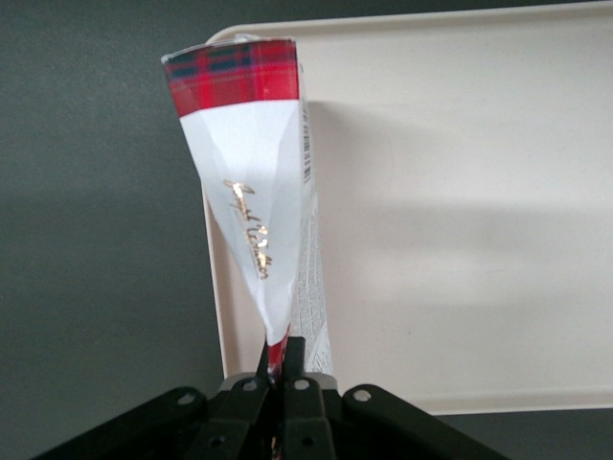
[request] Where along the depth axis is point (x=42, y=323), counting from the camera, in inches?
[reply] 10.6 in
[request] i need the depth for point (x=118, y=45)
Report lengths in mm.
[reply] 228 mm
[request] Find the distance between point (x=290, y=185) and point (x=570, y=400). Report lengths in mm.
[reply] 283 mm
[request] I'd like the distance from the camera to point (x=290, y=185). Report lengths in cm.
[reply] 12.3 cm
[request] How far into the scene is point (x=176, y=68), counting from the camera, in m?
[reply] 0.117 m
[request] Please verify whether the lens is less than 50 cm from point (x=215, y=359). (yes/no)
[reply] yes
